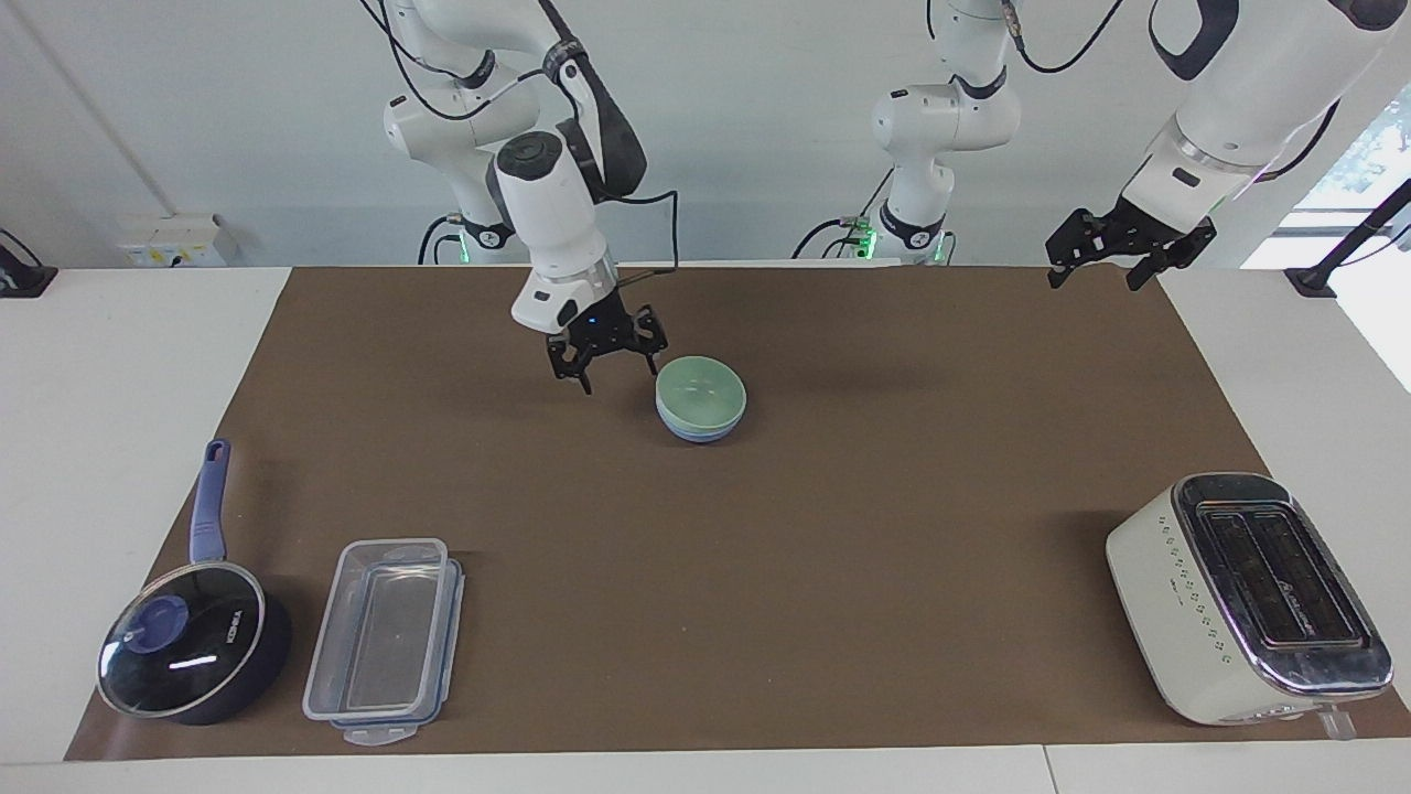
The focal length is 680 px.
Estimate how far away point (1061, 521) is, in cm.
96.2
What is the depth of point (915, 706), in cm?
81.4
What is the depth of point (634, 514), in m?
0.96
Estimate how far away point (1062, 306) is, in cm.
120.7
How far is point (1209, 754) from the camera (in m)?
0.80
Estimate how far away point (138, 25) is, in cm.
144.4
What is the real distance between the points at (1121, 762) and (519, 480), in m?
0.84
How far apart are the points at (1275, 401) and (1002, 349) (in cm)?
43.9
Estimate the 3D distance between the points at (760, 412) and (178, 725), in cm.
82.8
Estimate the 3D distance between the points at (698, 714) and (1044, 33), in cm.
163.0
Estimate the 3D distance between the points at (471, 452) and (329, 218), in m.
1.28
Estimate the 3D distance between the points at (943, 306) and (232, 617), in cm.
112.9
